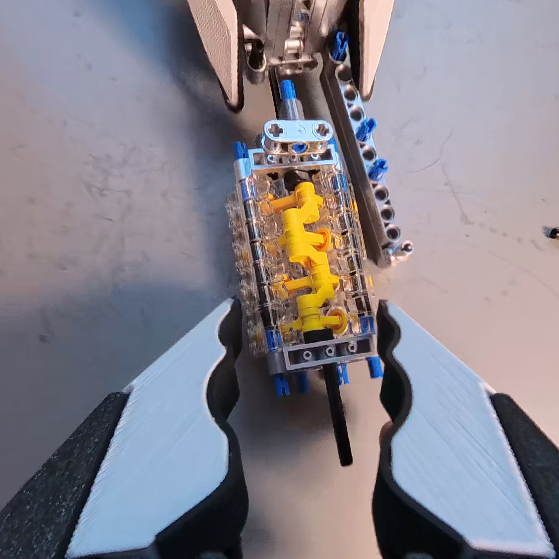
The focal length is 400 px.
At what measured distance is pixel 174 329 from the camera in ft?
0.523

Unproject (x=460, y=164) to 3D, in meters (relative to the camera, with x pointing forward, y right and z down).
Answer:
(0.195, 0.087, -0.051)

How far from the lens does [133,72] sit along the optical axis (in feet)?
0.634

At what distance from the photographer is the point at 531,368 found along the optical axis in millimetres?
165

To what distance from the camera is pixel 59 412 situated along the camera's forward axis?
0.479ft

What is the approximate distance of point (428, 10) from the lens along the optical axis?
0.221 metres

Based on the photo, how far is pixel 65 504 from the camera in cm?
6.6

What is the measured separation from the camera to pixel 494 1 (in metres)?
0.228

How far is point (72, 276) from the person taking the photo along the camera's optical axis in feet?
0.534

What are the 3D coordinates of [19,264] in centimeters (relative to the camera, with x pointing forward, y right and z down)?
(16.3, -9.6, -0.2)

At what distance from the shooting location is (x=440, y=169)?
193 mm

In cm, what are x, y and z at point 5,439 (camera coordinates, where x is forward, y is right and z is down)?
(14.2, -9.6, 5.9)
